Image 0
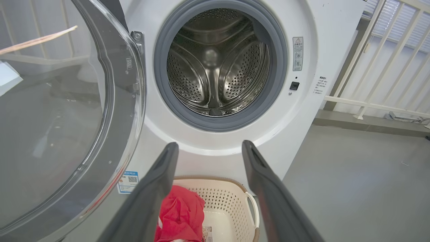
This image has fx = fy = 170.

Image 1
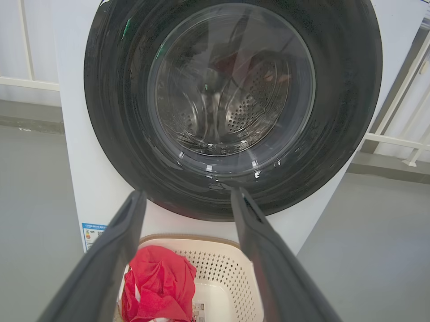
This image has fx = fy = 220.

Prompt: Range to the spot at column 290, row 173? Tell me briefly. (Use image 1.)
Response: Maybe 17.1 in.

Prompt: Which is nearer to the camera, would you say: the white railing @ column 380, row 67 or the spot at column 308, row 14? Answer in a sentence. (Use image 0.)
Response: The spot at column 308, row 14 is the nearer one.

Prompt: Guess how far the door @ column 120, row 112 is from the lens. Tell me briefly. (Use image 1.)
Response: Looks like 13.5 in.

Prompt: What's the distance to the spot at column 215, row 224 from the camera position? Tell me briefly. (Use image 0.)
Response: Depth: 20.3 in.

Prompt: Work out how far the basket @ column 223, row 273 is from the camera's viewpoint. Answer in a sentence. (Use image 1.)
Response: The depth is 21.8 in.

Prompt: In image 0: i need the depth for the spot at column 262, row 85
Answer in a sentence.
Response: It's roughly 18.0 in from the lens.

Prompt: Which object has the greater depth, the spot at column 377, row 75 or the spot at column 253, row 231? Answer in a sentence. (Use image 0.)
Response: The spot at column 377, row 75 is deeper.

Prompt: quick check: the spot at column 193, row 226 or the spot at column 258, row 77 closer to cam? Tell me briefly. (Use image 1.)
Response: Should be the spot at column 258, row 77.

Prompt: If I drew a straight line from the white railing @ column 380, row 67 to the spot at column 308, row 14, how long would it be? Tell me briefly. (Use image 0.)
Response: Estimated: 56.4 in.

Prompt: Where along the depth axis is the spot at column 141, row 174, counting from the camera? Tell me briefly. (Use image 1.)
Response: About 15.5 in from the camera.

